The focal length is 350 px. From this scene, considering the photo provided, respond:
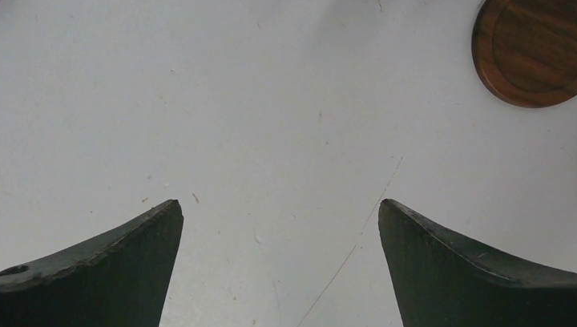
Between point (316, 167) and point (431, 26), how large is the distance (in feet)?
0.396

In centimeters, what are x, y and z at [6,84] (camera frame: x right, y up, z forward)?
(-19.6, 5.5, 23.3)

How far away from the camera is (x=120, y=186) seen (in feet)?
0.810

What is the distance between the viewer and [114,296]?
0.089m

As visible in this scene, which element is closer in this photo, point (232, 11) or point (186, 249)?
point (232, 11)

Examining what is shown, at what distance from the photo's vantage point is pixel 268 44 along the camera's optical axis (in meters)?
0.230

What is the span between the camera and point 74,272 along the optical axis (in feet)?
0.241

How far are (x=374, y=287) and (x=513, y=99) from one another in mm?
164

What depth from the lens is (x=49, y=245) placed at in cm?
25.5

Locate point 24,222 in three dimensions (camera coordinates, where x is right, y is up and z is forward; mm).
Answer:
(-199, -44, 251)

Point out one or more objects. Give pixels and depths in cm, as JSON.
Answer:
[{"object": "dark brown coaster", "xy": [545, 37], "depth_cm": 22.5}]

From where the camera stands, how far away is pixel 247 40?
0.229m

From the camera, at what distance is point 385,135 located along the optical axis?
24.2cm

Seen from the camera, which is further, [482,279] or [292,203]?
[292,203]

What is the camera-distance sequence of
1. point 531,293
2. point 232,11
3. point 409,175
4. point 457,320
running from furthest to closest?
point 409,175
point 232,11
point 457,320
point 531,293

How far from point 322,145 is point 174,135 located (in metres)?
0.104

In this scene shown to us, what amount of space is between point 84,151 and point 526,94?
1.007ft

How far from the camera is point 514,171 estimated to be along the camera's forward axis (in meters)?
0.247
